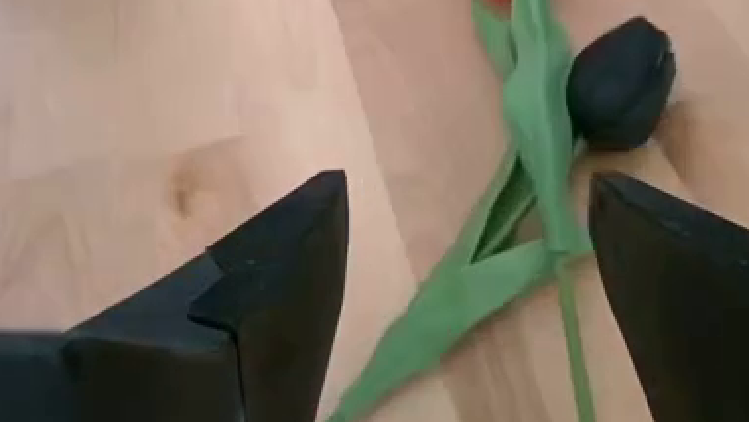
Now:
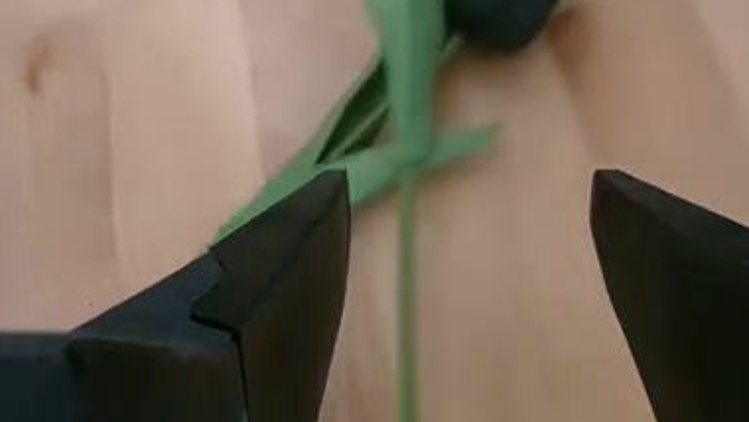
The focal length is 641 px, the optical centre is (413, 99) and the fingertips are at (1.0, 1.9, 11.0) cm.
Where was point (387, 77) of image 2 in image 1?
[528, 174]
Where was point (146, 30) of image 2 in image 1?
[284, 150]
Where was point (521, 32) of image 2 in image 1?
[644, 127]
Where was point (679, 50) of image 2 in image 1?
out of view
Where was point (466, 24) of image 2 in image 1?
[588, 126]
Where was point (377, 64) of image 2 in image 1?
[513, 165]
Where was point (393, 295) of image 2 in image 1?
[569, 387]
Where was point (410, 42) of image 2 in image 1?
[551, 137]
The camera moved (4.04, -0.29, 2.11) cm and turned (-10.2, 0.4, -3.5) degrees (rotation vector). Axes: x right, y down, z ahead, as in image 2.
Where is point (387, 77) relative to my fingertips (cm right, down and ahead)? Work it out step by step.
Match in image 1: (528, 174)
Lens distortion: small
Corrected for the turn = (528, 174) rotated by (10.2, -0.4, 3.5) degrees = (521, 66)
Parallax in x = 521 - 387 = 134 px
Pixels from centre = 521 - 413 = 108 px
Depth = (focal length * move right - pixels from centre * move ahead) / parallax = (641 * 4.04 - 108 * 2.11) / 134 = (2589.64 - 227.88) / 134 = 2361.76 / 134 = 17.6 cm
Right of the camera = (x - centre x) * depth / focal length = (387 - 413) * 17.6 / 641 = -0.7 cm
Down from the camera = (y - centre y) * depth / focal length = (77 - 99) * 17.6 / 641 = -0.6 cm
From the fingertips = (right, down, depth) - fingertips = (-0.7, -0.6, 17.6) - (1.0, 1.9, 11.0) = (-1.7, -2.5, 6.6) cm
Between the fingers? no
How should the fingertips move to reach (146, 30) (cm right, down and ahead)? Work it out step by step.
Match in image 1: (284, 150)
Lens distortion: small
Corrected for the turn = (284, 150) rotated by (10.2, -0.4, 3.5) degrees = (280, 27)
Parallax in x = 280 - 146 = 134 px
Pixels from centre = 280 - 413 = -133 px
Depth = (focal length * move right - pixels from centre * move ahead) / parallax = (641 * 4.04 - (-133) * 2.11) / 134 = (2589.64 - (-280.63)) / 134 = 2870.27 / 134 = 21.4 cm
Right of the camera = (x - centre x) * depth / focal length = (146 - 413) * 21.4 / 641 = -8.9 cm
Down from the camera = (y - centre y) * depth / focal length = (30 - 99) * 21.4 / 641 = -2.3 cm
From the fingertips = (right, down, depth) - fingertips = (-8.9, -2.3, 21.4) - (1.0, 1.9, 11.0) = (-9.9, -4.2, 10.4) cm
Between the fingers? no
